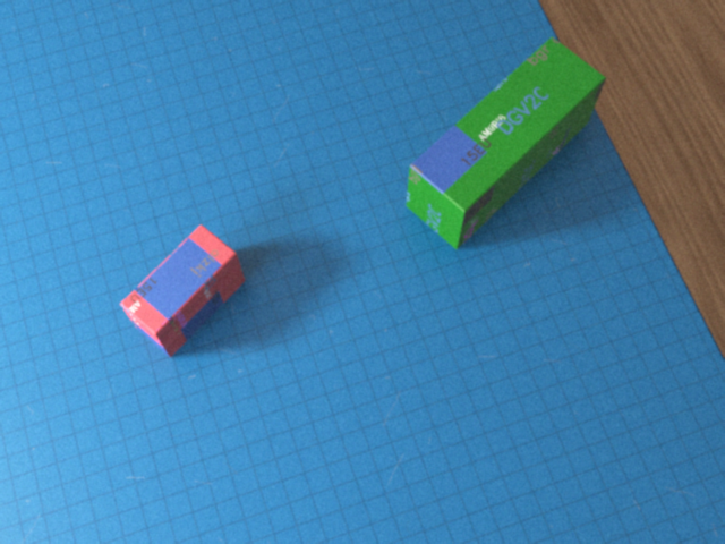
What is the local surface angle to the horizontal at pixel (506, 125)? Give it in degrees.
0
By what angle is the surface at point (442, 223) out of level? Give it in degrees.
90
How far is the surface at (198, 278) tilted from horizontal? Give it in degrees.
1
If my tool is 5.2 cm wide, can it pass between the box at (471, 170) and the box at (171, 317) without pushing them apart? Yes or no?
Yes
